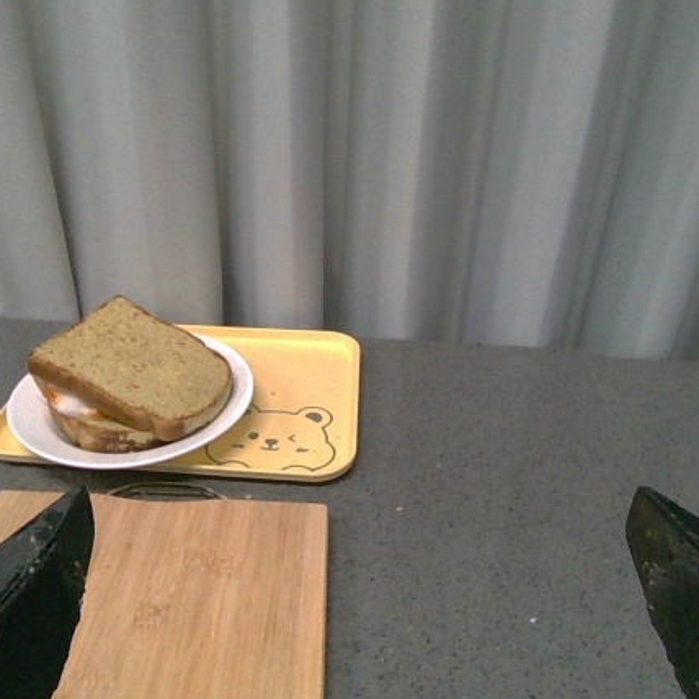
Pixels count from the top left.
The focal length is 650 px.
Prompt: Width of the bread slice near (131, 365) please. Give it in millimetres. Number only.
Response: 141

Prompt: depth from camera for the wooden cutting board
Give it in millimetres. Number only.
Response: 365

